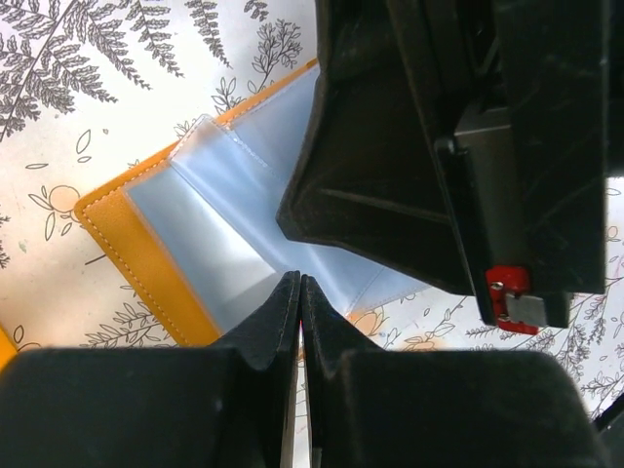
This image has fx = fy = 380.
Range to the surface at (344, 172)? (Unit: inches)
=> 4.2 in
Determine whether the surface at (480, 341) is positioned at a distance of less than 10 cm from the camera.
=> no
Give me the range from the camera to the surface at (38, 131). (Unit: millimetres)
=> 133 mm
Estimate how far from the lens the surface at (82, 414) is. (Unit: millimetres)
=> 30 mm
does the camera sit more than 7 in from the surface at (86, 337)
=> no
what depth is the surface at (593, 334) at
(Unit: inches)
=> 8.6 in
